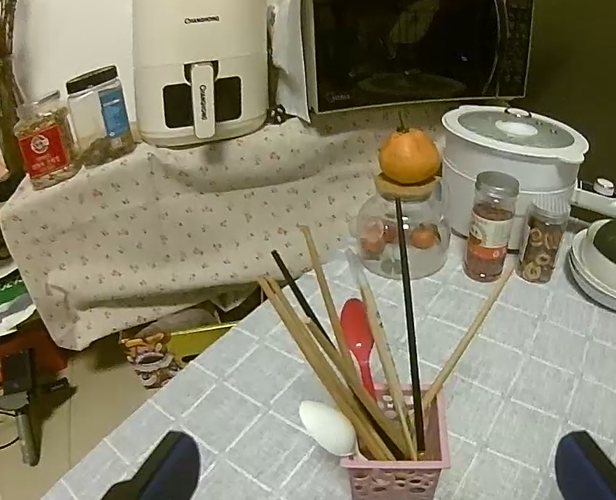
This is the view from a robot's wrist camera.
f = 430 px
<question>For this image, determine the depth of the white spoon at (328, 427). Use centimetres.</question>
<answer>26.4 cm, roughly.</answer>
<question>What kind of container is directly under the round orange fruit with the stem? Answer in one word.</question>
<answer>Jar</answer>
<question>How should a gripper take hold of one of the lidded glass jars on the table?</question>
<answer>Grip it gently but firmly around its sides and keep it upright, since glass can break.</answer>
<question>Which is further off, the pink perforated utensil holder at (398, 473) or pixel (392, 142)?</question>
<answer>Pixel (392, 142) sits farther back.</answer>
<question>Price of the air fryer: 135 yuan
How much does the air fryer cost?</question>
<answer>135 yuan</answer>
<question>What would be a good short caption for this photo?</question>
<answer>A kitchen table holds utensils, jars and a cooking pot, with an air fryer and a microwave behind.</answer>
